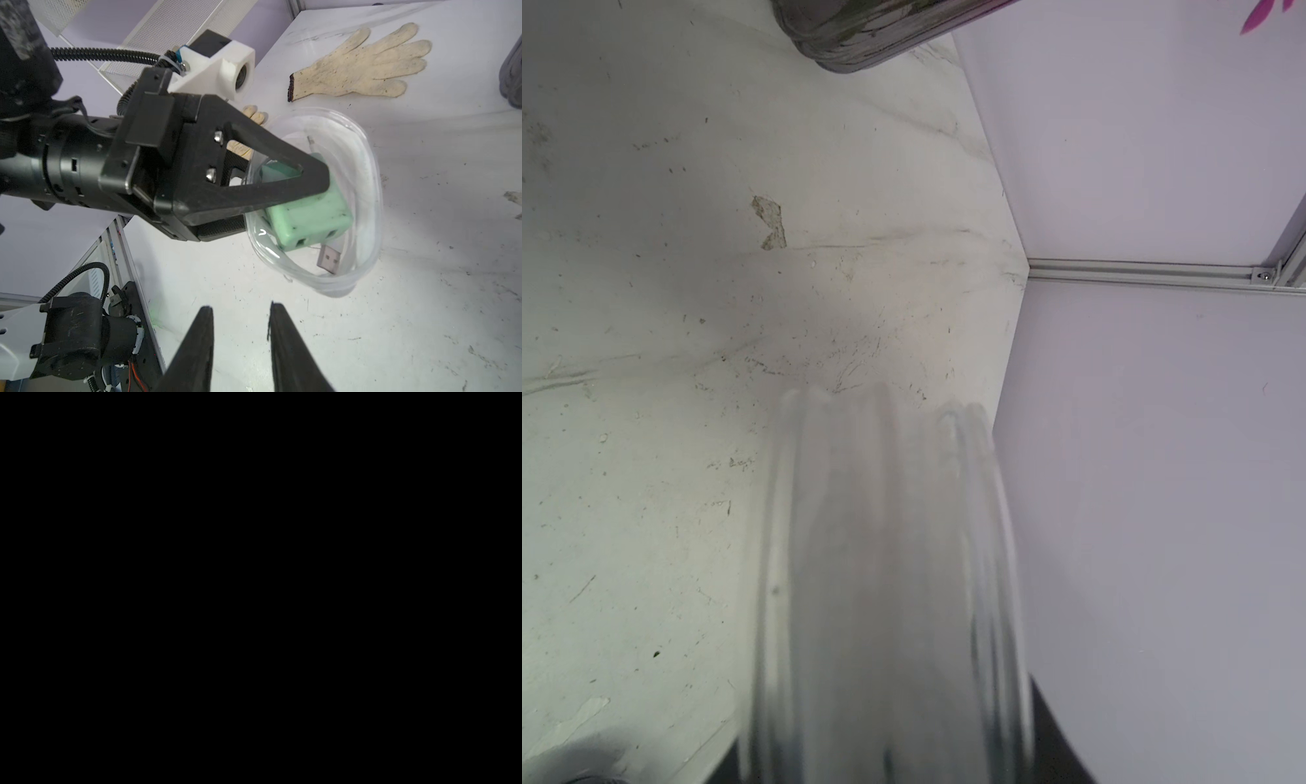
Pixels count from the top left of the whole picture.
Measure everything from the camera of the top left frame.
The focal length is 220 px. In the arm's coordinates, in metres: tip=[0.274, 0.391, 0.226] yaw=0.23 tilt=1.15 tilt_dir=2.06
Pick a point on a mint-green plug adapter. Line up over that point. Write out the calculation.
Mint-green plug adapter: pixel (312, 217)
Where the gripper would land: (332, 342)
Error right in the picture ≈ 0.036 m (as if seen from straight overhead; perspective puts the point's pixel left of the landing spot)
Error up in the picture ≈ 0.043 m
Picture right, in the arm's axes = (cos(yaw), sin(yaw)) = (cos(0.23), sin(0.23)) = (0.974, 0.228)
Picture up, in the arm's axes = (-sin(yaw), cos(yaw)) = (-0.228, 0.974)
Move = error right × picture right + error up × picture up = 0.036 × (0.974, 0.228) + 0.043 × (-0.228, 0.974) = (0.025, 0.050) m
New position = tip + move = (0.274, 0.391) + (0.025, 0.050) = (0.299, 0.441) m
Distance to move = √(0.025² + 0.050²) = 0.056 m
Already lined up (within 0.02 m)? 0.056 ≥ 0.02, so no
